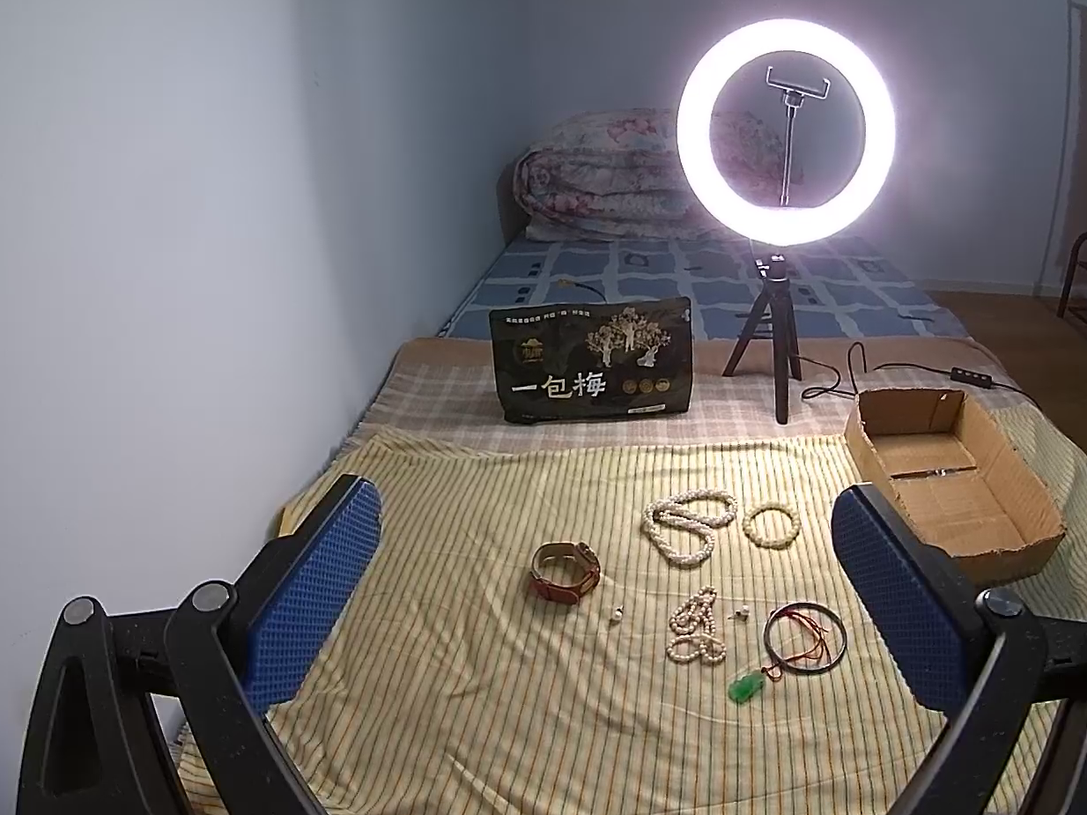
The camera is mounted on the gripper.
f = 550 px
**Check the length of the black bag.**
0.237 m

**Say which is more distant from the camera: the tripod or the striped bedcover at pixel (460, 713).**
the tripod

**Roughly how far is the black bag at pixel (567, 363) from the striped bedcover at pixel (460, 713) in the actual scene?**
0.411 m

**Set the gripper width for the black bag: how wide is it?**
0.141 m

